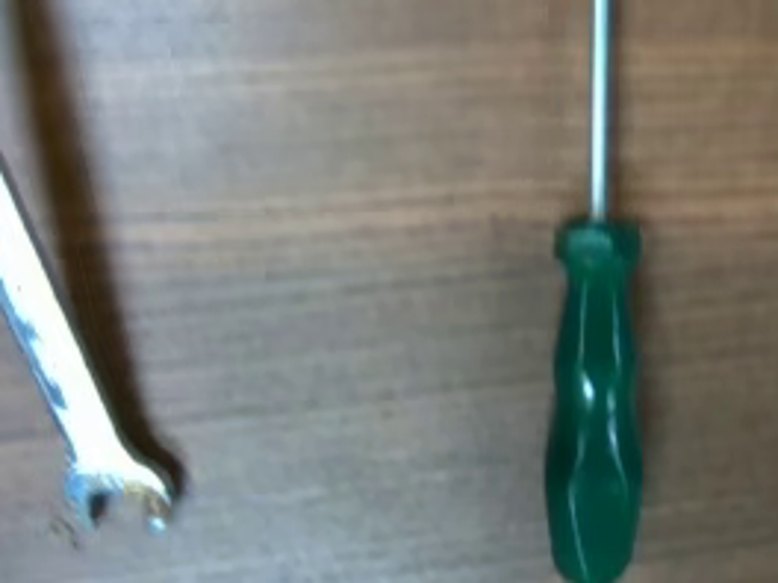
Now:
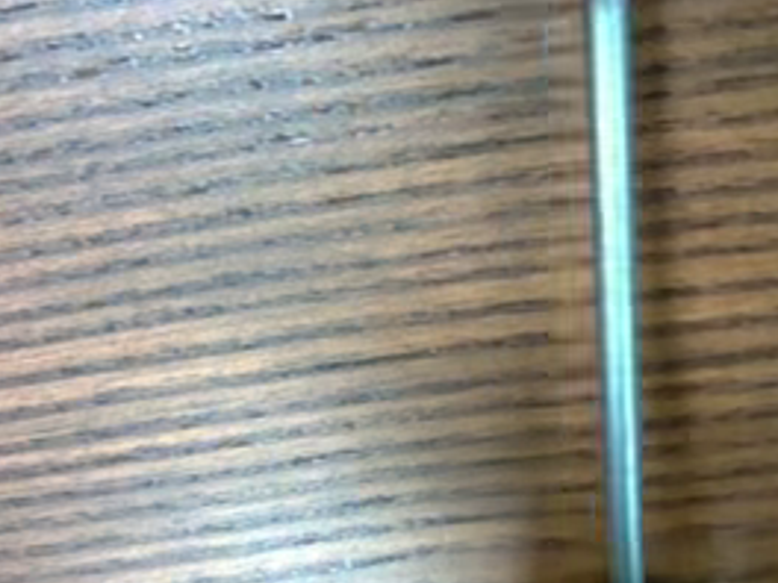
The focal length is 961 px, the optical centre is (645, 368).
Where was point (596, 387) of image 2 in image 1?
[587, 106]
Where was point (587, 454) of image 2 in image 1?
[579, 144]
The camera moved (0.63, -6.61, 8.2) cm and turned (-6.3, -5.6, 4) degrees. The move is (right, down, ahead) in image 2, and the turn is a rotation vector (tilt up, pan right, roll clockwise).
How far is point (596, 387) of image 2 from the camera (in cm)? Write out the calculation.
Match in image 1: (587, 106)
Lens distortion: small
Corrected for the turn = (587, 106) rotated by (6.3, 5.6, -4) degrees = (658, -9)
Parallax in y = -9 - 387 = -396 px
Pixels from centre = -9 - 368 = -377 px
Depth = (focal length * move down - pixels from centre * move ahead) / parallax = (961 * (-6.61) - (-377) * 8.2) / (-396) = (-6352.21 - (-3091.4)) / (-396) = -3260.81 / (-396) = 8.2 cm
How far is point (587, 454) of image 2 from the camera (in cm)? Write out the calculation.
Match in image 1: (579, 144)
Lens distortion: small
Corrected for the turn = (579, 144) rotated by (6.3, 5.6, -4) degrees = (653, 32)
Parallax in y = 32 - 454 = -422 px
Pixels from centre = 32 - 368 = -336 px
Depth = (focal length * move down - pixels from centre * move ahead) / parallax = (961 * (-6.61) - (-336) * 8.2) / (-422) = (-6352.21 - (-2755.2)) / (-422) = -3597.01 / (-422) = 8.5 cm
